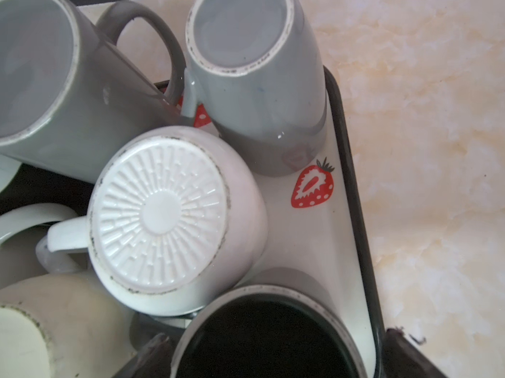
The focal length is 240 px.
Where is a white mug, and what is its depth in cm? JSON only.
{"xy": [173, 229], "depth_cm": 11.6}
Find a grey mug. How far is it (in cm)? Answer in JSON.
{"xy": [47, 98], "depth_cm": 10.4}
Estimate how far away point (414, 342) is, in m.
0.176
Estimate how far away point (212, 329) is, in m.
0.097
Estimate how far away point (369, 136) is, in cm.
20.4
